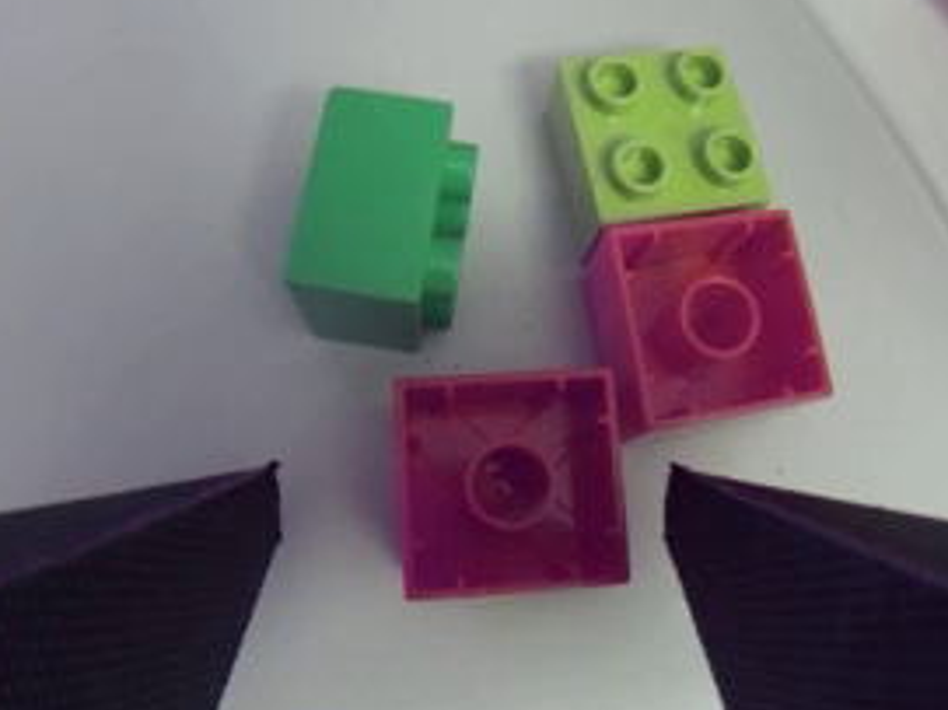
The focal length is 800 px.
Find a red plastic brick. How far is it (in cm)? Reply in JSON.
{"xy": [508, 480], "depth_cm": 11.3}
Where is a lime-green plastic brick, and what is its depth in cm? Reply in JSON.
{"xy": [659, 152], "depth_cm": 12.5}
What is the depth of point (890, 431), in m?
0.136
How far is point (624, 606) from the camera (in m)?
0.125
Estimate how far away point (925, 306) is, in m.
0.144
